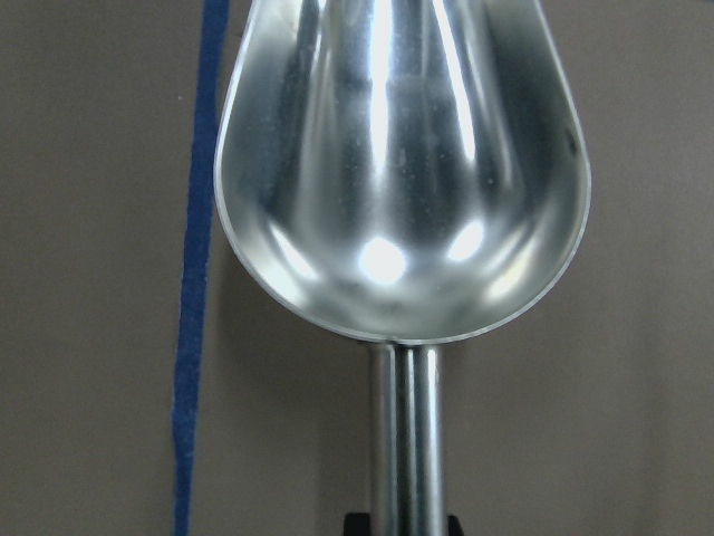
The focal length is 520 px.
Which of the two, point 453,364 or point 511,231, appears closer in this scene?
point 511,231

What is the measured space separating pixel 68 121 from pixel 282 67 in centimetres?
9.9

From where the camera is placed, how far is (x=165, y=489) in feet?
0.66

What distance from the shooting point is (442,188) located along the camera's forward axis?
0.14 m

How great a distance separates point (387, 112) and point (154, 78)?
0.10 m

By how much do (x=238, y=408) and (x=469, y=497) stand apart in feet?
0.33

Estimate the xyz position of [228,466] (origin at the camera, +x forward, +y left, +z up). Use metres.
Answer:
(0.203, 0.051, -0.078)

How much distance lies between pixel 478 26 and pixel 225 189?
91mm

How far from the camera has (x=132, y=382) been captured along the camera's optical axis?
20.0cm

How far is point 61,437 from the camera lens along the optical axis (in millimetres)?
199

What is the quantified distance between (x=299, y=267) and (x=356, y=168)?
3.3cm

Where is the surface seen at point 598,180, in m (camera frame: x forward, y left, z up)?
(0.210, -0.098, 0.035)

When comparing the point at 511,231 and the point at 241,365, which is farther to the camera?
the point at 241,365

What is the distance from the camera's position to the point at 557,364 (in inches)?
8.28

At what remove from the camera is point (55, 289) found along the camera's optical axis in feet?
0.65

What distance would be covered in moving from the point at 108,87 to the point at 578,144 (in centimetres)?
17.0

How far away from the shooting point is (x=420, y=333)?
0.421 ft

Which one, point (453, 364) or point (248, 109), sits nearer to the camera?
point (248, 109)

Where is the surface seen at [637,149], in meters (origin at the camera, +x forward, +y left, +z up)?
(0.211, -0.114, 0.048)

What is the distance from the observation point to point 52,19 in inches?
7.72

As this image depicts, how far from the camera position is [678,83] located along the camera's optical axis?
0.693 ft
